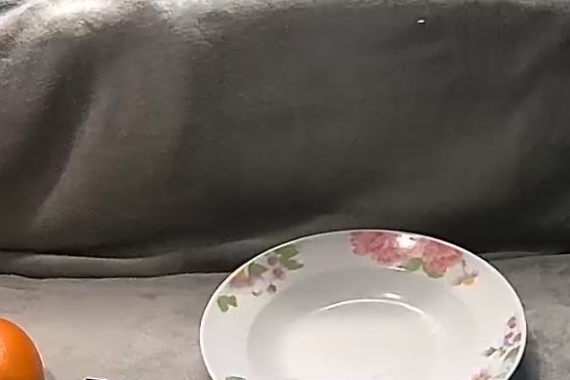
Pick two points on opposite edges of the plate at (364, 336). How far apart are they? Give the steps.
True span ≈ 17.8 cm
Edges: (201, 352), (525, 316)
Span in pixels = √((525 - 201)² + (352 - 316)²) = 326 px
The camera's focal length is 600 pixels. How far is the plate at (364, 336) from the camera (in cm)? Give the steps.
Depth = focal length · true span / span in pixels = 600 · 17.8 / 326 = 32.8 cm
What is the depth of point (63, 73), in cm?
35.6
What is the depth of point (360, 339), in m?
0.351
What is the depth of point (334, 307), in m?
0.374
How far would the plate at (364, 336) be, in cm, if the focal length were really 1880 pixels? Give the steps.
Depth = focal length · true span / span in pixels = 1880 · 17.8 / 326 = 102.7 cm
